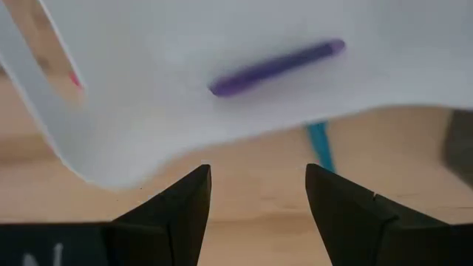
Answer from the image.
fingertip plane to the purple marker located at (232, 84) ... 7 cm
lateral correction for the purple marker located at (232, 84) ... left
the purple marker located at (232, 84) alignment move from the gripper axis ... left 1 cm, up 3 cm
